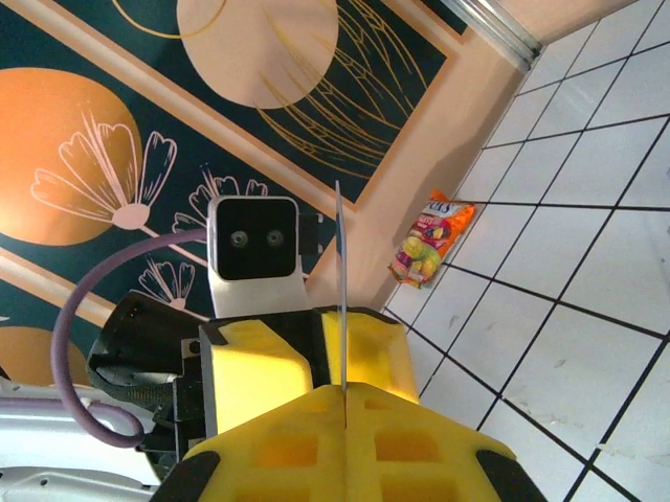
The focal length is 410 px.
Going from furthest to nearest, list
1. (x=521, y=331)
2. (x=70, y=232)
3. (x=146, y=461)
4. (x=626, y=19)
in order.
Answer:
1. (x=70, y=232)
2. (x=626, y=19)
3. (x=521, y=331)
4. (x=146, y=461)

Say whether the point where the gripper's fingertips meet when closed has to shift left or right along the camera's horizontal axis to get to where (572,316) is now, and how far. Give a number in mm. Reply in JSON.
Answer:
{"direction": "right", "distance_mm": 200}

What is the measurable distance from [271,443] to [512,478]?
38mm

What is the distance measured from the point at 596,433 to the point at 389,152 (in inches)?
21.26

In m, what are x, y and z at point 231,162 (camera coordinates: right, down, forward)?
(-0.166, -0.150, 0.665)

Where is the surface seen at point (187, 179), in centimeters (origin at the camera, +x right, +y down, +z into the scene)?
(-23.3, -12.1, 65.4)

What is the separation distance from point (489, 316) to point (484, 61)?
0.519 metres

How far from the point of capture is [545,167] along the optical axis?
1.609 ft

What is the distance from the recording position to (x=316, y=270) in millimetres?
717

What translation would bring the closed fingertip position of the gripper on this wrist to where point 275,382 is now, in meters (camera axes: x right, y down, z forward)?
(-0.020, 0.005, 0.035)

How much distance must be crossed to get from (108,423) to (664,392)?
1.262ft

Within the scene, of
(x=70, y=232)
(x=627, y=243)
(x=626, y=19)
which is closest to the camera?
(x=627, y=243)

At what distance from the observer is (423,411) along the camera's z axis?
0.248ft

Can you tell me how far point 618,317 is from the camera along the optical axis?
31.3 cm

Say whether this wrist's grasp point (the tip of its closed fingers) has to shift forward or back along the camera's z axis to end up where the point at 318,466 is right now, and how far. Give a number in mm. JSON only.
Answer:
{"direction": "back", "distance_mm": 34}

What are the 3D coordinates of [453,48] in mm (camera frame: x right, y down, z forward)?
(209, -363, 720)

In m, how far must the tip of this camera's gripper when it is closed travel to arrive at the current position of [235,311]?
0.126

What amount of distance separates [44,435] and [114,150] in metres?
0.449

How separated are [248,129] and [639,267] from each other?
55.3cm

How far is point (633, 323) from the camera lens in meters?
0.299

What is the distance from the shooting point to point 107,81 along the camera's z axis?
61.2cm

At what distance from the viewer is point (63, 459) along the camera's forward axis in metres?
0.315

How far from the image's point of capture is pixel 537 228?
17.58 inches

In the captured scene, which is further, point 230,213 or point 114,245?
point 114,245

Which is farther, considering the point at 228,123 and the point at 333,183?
the point at 333,183

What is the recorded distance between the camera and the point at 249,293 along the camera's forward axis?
8.22 inches
